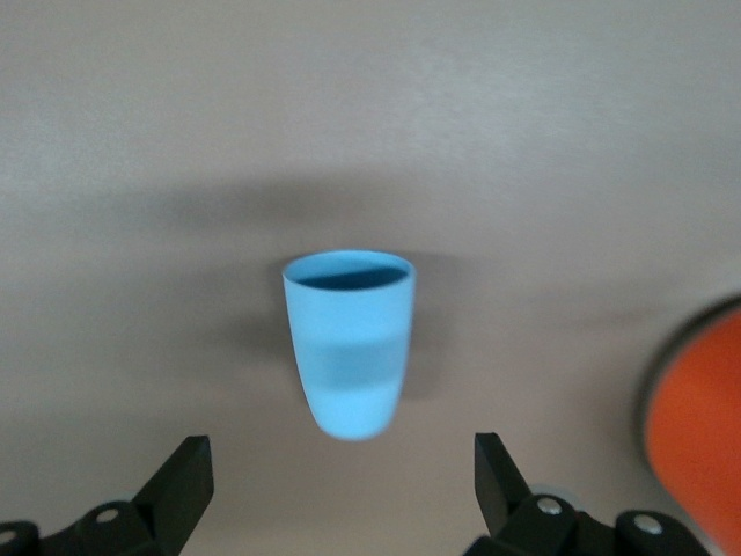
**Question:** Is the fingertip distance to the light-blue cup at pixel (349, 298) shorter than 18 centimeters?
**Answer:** Yes.

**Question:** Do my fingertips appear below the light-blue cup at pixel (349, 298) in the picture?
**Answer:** Yes.

